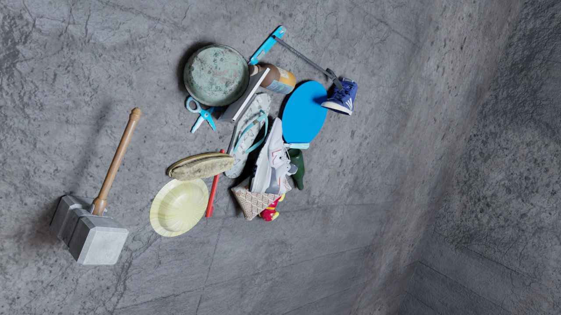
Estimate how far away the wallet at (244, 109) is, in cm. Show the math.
Edge pixels: (257, 94), (232, 124)
True size across the view ≈ 10.1 cm
Size in pixels = √((257 - 232)² + (124 - 94)²) = 39 px
Focal length ≈ 400 px
Depth = focal length × true size / size in pixels = 400 × 10.1 / 39 = 103.6 cm
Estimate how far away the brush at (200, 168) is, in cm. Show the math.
Edge pixels: (166, 172), (234, 160)
True size across the view ≈ 18.5 cm
Size in pixels = √((234 - 166)² + (172 - 160)²) = 69 px
Depth = focal length × true size / size in pixels = 400 × 18.5 / 69 = 107.2 cm
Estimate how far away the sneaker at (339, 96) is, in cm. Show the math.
Edge pixels: (347, 78), (335, 111)
True size across the view ≈ 11.9 cm
Size in pixels = √((347 - 335)² + (111 - 78)²) = 35 px
Depth = focal length × true size / size in pixels = 400 × 11.9 / 35 = 136.0 cm
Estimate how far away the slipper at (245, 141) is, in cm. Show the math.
Edge pixels: (265, 93), (226, 176)
True size across the view ≈ 26.6 cm
Size in pixels = √((265 - 226)² + (176 - 93)²) = 92 px
Depth = focal length × true size / size in pixels = 400 × 26.6 / 92 = 115.7 cm
